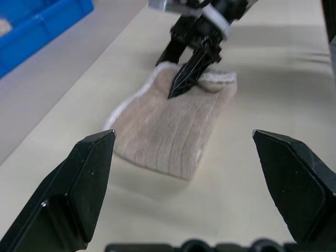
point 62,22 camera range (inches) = 18.5
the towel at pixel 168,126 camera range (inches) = 9.6
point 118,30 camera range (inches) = 17.7
